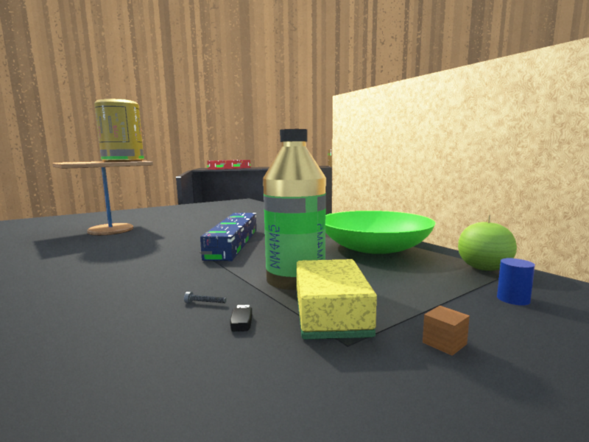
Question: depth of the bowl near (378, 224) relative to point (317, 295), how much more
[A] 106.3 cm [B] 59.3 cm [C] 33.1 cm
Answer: [C]

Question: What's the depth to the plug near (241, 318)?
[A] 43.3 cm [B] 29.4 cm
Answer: [B]

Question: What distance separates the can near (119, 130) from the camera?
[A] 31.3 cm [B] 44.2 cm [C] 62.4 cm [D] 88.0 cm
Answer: [C]

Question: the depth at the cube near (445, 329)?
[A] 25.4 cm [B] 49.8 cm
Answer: [A]

